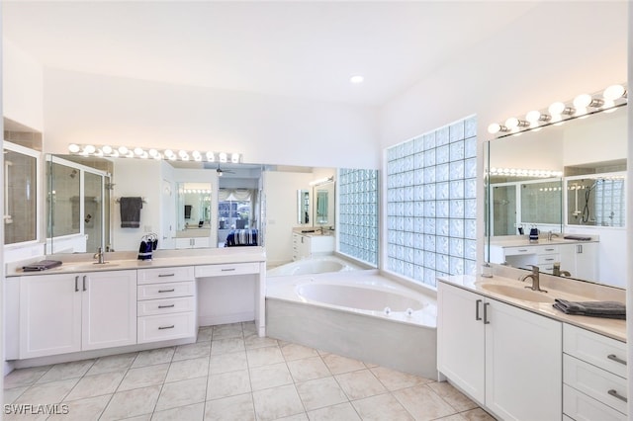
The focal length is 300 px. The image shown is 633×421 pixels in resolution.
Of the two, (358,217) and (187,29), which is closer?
(187,29)

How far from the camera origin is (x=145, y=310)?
2721 millimetres

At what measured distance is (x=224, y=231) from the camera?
3.45m

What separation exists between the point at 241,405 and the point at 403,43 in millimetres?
3045

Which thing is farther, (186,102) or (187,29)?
(186,102)

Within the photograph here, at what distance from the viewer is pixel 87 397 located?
2.14 m

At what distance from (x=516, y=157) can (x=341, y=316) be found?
195 cm

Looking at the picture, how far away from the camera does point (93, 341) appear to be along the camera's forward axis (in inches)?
102

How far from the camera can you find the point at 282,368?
2.52 m

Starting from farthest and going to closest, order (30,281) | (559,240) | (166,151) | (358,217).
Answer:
(358,217)
(166,151)
(30,281)
(559,240)

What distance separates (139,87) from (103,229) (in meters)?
1.53

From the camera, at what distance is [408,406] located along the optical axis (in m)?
2.06

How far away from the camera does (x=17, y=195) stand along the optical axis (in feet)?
8.79

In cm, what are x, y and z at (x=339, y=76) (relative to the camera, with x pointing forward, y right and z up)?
(305, 24, 138)

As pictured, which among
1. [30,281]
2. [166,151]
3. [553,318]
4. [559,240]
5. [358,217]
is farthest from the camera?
[358,217]

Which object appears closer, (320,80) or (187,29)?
(187,29)

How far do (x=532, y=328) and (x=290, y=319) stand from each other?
2046 millimetres

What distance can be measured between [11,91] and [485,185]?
4.02m

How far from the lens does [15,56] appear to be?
249cm

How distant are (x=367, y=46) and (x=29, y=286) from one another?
346 centimetres

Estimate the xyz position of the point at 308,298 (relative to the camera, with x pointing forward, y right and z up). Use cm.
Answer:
(327, -9, -98)

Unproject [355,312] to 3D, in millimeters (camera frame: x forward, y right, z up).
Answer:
(2668, 351, -920)

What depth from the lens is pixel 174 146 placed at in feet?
10.7
